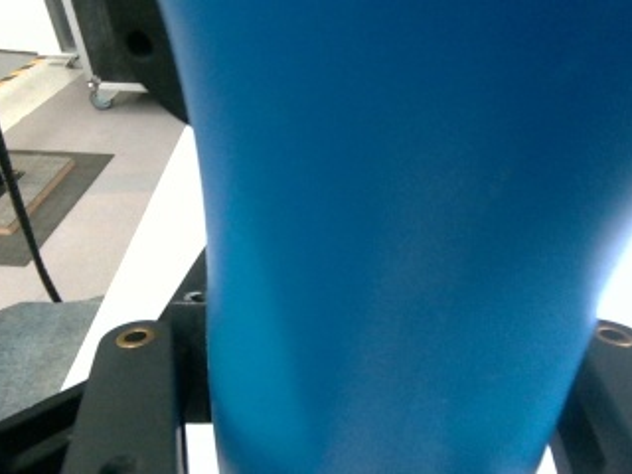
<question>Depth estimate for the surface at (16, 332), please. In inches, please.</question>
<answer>12.2 inches</answer>
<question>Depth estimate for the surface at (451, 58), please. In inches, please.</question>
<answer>1.5 inches</answer>
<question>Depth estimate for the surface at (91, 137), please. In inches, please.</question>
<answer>65.7 inches</answer>
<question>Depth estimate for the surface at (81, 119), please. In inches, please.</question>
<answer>70.2 inches</answer>
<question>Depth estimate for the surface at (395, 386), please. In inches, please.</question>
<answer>2.3 inches</answer>
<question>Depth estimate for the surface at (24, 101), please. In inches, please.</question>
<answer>74.8 inches</answer>
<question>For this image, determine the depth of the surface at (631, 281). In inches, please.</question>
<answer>9.8 inches</answer>
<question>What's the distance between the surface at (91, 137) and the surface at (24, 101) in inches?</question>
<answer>21.1 inches</answer>
